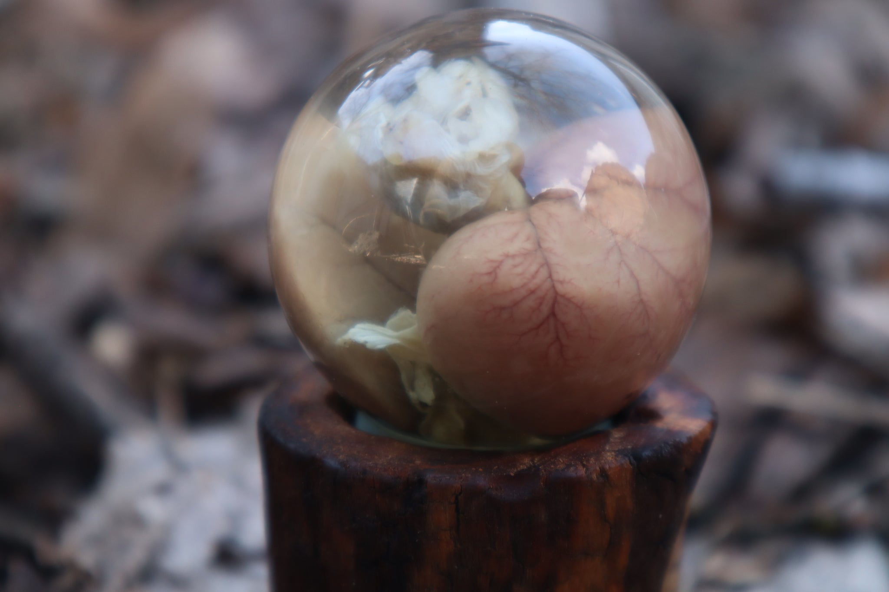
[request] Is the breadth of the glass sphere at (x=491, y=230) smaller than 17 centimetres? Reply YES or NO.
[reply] YES
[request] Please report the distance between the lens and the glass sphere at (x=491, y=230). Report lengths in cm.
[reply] Close to 22.7 centimetres.
